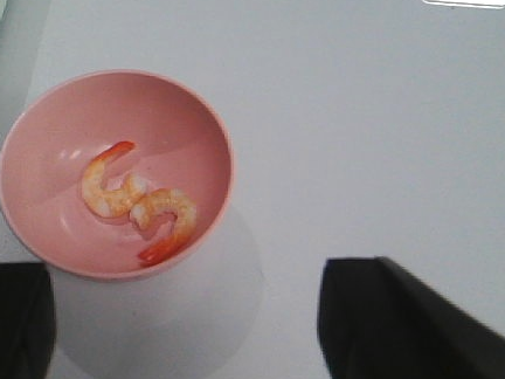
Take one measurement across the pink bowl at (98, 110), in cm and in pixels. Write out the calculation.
Real size ≈ 13.3 cm
Edges: (3, 148), (227, 200)
Size in pixels = sqrt((227 - 3)^2 + (200 - 148)^2) = 230 px
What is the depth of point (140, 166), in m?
0.382
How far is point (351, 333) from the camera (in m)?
0.096
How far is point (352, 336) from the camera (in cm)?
9.6
